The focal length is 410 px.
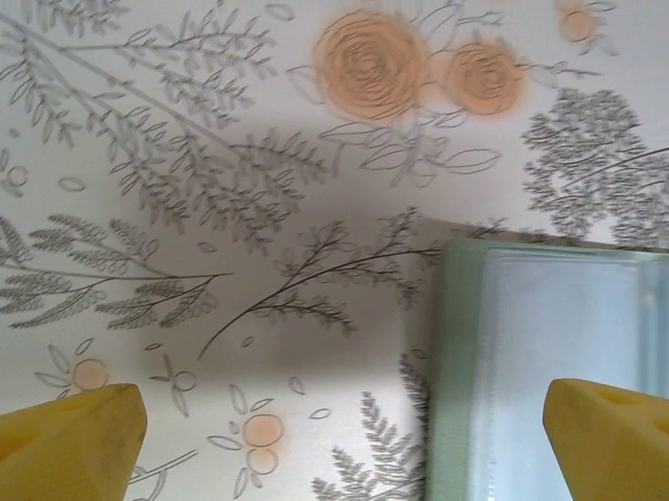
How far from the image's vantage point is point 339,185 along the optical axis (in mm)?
139

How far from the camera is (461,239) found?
5.62 inches

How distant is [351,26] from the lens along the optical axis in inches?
5.56

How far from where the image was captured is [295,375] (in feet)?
0.445

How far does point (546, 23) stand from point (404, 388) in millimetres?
143

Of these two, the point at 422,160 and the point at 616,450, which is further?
the point at 422,160

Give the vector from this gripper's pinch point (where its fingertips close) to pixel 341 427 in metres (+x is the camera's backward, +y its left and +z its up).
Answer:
(-0.043, 0.001, -0.025)

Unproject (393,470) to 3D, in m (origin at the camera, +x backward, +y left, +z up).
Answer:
(-0.138, -0.019, -0.075)

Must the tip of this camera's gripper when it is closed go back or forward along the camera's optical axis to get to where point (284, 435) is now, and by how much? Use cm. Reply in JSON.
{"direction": "forward", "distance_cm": 4.1}

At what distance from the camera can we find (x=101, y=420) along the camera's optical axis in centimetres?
7.9

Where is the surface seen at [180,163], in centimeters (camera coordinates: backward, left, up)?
(-13.4, 5.2, 2.9)

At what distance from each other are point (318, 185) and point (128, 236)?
6.4cm

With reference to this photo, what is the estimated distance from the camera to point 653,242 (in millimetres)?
150

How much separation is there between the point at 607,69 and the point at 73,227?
19.7 cm

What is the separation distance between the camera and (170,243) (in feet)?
0.436

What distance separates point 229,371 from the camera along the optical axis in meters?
0.133

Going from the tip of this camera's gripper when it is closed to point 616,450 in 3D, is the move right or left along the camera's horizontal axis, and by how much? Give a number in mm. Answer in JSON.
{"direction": "right", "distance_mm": 48}

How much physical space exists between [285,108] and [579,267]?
0.119 metres

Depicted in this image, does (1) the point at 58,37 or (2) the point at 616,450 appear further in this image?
(1) the point at 58,37

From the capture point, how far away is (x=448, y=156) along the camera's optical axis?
0.471 feet

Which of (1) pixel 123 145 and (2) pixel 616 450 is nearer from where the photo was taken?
(2) pixel 616 450

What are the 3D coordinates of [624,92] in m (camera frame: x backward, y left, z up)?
(-0.151, -0.108, 0.060)

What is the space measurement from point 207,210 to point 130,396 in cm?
6.5

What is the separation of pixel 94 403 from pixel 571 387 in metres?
0.097

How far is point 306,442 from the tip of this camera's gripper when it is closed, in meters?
0.052
